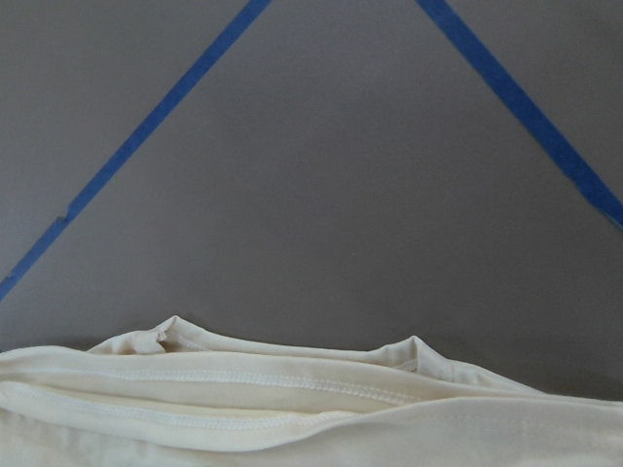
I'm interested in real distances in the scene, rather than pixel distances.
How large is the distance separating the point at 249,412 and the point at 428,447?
0.104 m

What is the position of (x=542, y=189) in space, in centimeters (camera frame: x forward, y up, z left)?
(21.1, 2.0, -10.8)

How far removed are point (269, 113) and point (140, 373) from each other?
0.186 m

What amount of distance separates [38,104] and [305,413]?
276 mm

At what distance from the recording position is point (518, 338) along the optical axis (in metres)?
0.219

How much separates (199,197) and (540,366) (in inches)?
8.19

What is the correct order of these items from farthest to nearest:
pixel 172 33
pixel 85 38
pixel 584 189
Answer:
pixel 85 38
pixel 172 33
pixel 584 189

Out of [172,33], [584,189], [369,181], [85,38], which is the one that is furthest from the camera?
[85,38]

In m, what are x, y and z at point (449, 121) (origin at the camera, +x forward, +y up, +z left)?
(0.223, 0.055, -0.068)

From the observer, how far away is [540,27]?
0.206 metres

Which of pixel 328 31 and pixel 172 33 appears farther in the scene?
pixel 172 33

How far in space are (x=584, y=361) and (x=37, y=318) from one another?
13.87 inches

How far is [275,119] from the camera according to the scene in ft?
0.838

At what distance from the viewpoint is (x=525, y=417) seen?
0.209 m

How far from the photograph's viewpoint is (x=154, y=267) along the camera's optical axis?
0.291 m

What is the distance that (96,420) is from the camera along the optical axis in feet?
0.988

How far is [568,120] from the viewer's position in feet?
0.672

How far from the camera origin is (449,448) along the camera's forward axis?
0.744 ft

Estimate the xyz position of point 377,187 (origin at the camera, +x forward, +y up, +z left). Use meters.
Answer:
(0.238, 0.024, -0.034)

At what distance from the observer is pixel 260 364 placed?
0.865 ft

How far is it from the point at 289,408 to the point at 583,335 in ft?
0.517

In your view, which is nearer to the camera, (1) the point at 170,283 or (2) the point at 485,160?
(2) the point at 485,160

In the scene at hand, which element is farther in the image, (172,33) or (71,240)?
(71,240)
